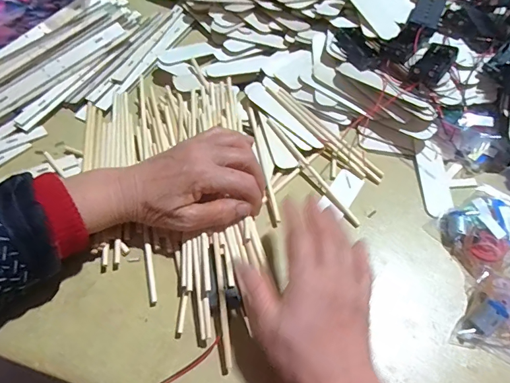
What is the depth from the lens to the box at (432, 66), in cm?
43.1
